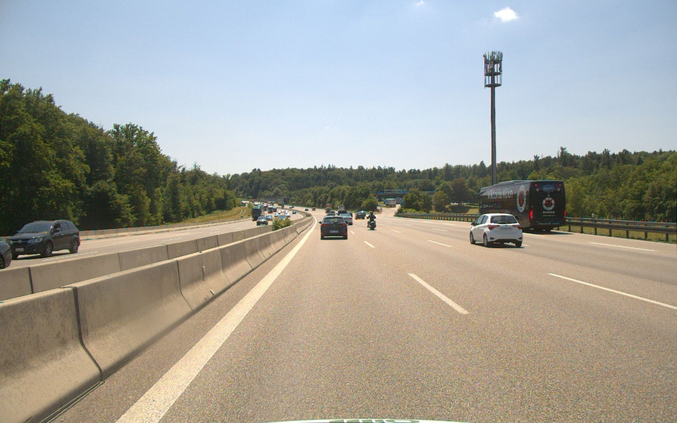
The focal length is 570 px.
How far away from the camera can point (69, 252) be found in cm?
2941

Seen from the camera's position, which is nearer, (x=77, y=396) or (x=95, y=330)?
(x=77, y=396)

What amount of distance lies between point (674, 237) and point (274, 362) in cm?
3452

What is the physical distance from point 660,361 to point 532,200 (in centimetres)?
3352

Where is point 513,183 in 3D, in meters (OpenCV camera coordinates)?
(12.83, -1.80, 42.99)

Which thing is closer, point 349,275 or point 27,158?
point 349,275

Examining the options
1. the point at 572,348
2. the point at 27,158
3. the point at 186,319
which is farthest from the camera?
the point at 27,158

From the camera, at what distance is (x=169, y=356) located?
21.4 ft

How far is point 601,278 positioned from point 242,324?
10.2 meters

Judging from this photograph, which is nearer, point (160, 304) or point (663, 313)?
point (160, 304)

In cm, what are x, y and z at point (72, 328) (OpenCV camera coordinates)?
(-237, 100, 497)

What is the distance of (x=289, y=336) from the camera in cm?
765

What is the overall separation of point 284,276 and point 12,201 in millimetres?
76265

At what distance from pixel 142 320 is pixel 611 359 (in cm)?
540

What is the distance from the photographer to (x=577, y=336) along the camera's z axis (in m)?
7.62

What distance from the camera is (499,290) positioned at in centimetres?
1234

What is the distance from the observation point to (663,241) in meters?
30.4

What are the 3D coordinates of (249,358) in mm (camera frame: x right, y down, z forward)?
(-1066, 1623, 6438)

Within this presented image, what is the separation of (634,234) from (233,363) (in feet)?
123

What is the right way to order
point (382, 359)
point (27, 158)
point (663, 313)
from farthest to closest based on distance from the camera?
point (27, 158) > point (663, 313) > point (382, 359)

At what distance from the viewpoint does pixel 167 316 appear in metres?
7.63

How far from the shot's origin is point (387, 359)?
635cm

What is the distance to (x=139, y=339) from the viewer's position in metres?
6.28
